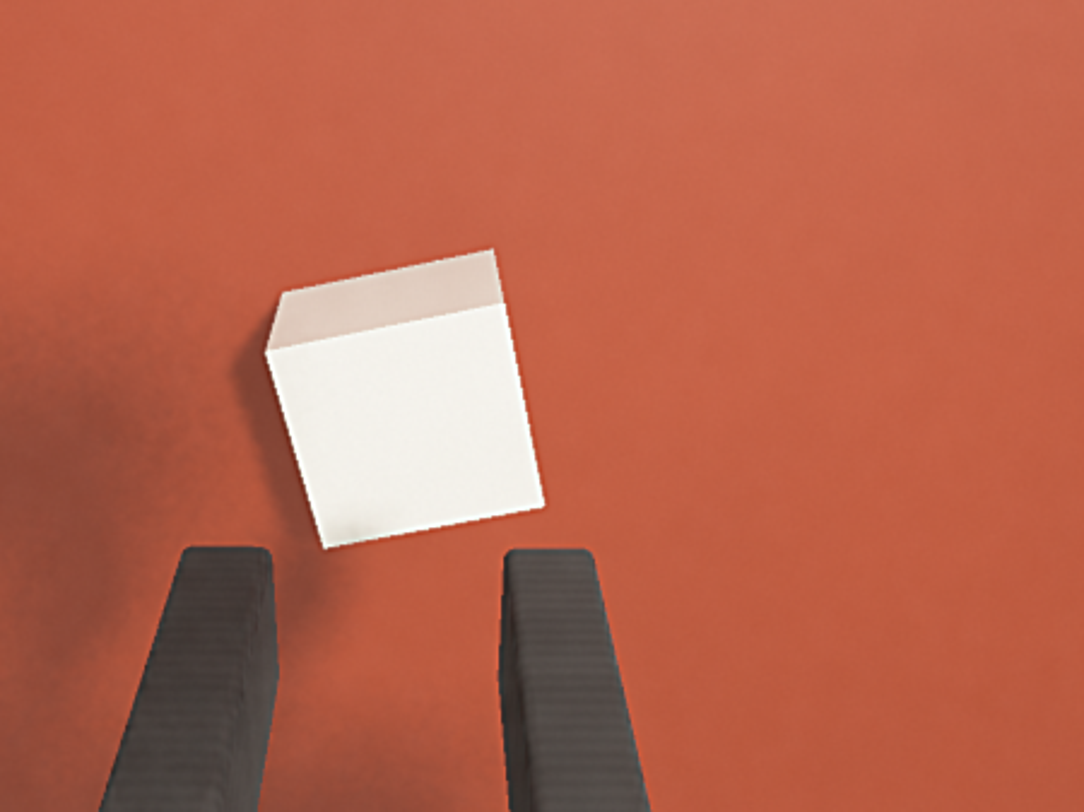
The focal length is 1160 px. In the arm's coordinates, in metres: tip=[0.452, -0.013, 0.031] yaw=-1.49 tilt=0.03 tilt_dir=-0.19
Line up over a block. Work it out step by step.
Block: at (405, 398)
Going straight down, the gripper lands at: (395, 378)
Gap right in the picture ≈ 0.001 m
Gap up in the picture ≈ -0.003 m
Picture right, in the arm's axes = (cos(yaw), sin(yaw)) = (cos(-1.49), sin(-1.49)) = (0.081, -0.997)
Picture up, in the arm's axes = (-sin(yaw), cos(yaw)) = (0.997, 0.081)
Move = gap right × picture right + gap up × picture up = 0.001 × (0.081, -0.997) + (-0.003) × (0.997, 0.081) = (-0.003, -0.001) m
Target = tip + move = (0.452, -0.013) + (-0.003, -0.001) = (0.449, -0.014) m
Length of the move = √((-0.003)² + (-0.001)²) = 0.003 m
Lined up before the move (within 0.02 m)? 0.003 < 0.02, so yes
